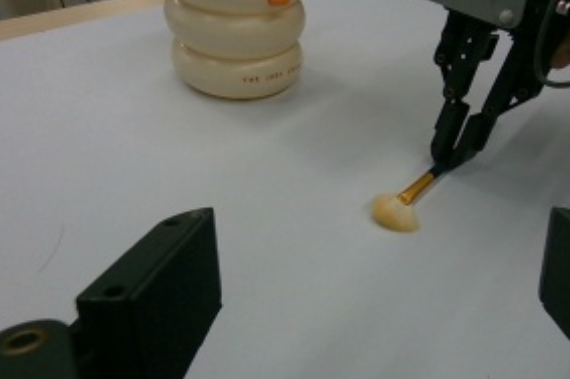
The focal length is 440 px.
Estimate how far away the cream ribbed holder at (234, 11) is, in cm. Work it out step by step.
True size ≈ 9.4 cm
Edges: (170, 29), (303, 29)
Apparent size = 303 - 170 = 133 px
Distance from the camera = focal length * true size / apparent size = 440 * 9.4 / 133 = 31.1 cm
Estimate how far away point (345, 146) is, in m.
0.311
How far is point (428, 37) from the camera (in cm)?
46.9
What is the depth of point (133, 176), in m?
0.262
